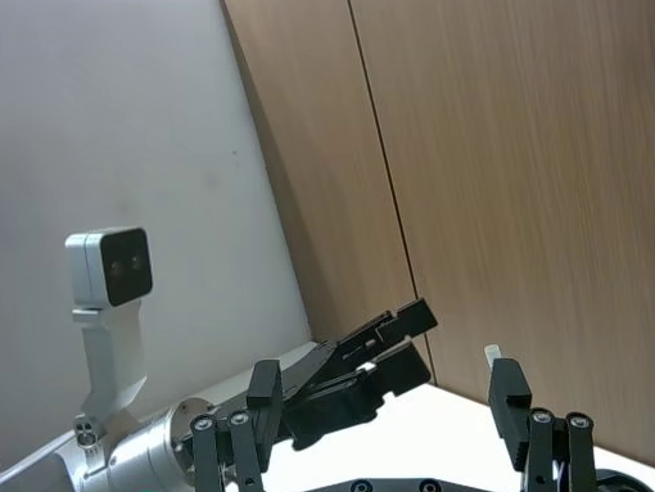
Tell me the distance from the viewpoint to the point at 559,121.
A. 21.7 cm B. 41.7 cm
B
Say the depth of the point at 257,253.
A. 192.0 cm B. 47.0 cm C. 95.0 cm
C
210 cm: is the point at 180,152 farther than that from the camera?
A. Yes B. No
B
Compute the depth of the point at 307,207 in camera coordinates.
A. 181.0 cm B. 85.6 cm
B
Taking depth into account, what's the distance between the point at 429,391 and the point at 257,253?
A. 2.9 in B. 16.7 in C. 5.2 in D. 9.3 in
B
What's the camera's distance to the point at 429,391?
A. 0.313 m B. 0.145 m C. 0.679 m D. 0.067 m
C
